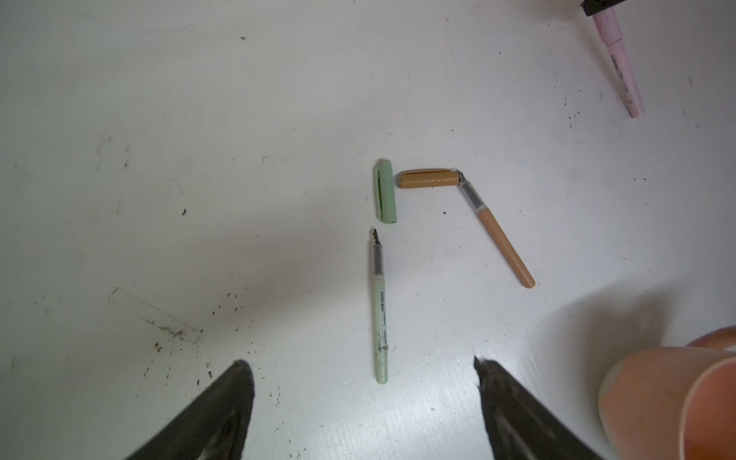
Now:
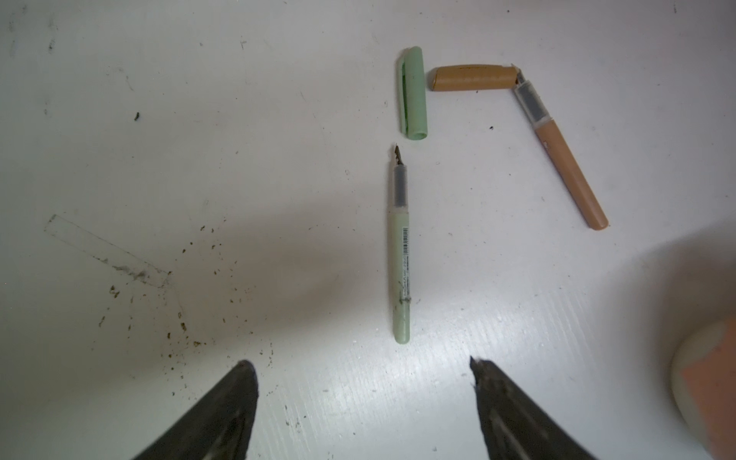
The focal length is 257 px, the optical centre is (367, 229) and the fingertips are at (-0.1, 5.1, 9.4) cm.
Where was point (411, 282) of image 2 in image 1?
[388, 333]
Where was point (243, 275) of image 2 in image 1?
[258, 331]
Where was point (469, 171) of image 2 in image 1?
[429, 245]
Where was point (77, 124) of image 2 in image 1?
[140, 219]
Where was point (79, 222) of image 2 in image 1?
[135, 292]
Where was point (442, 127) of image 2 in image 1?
[408, 213]
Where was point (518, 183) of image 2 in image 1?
[466, 253]
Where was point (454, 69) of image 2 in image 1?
[415, 173]
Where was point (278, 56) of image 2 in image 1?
[288, 166]
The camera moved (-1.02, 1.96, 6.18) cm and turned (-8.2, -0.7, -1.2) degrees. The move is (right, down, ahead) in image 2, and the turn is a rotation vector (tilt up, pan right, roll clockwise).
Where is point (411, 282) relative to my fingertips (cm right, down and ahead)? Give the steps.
In image 1: (388, 333)
Lens distortion: small
With the camera's turn undone = (388, 333) rotated by (8.2, 0.7, 1.2) degrees = (388, 293)
Parallax in x = 388 − 411 = -23 px
Pixels from centre = 388 − 367 = 21 px
Depth = (focal length × move right − pixels from centre × move ahead) ÷ parallax = (257 × (-1.02) − 21 × 6.18) ÷ (-23) = (-262.14 − 129.78) ÷ (-23) = -391.92 ÷ (-23) = 17.0 cm
Right of the camera ≈ 2.9 cm
Down from the camera ≈ 3.3 cm
From the fingertips = (right, down, depth) − fingertips = (2.9, 3.3, 17.0) − (-0.1, 5.1, 9.4) = (3.0, -1.8, 7.6) cm
Would closing now pinch that exact spot? no
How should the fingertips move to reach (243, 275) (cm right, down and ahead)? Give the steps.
In image 1: (258, 331)
Lens distortion: small
With the camera's turn undone = (258, 331) rotated by (8.2, 0.7, 1.2) degrees = (265, 288)
Parallax in x = 265 − 243 = 22 px
Pixels from centre = 265 − 367 = -102 px
Depth = (focal length × move right − pixels from centre × move ahead) ÷ parallax = (257 × (-1.02) − (-102) × 6.18) ÷ 22 = (-262.14 − (-630.36)) ÷ 22 = 368.22 ÷ 22 = 16.7 cm
Right of the camera ≈ -8.1 cm
Down from the camera ≈ 2.8 cm
From the fingertips = (right, down, depth) − fingertips = (-8.1, 2.8, 16.7) − (-0.1, 5.1, 9.4) = (-8.0, -2.3, 7.3) cm
Would closing now pinch that exact spot? no
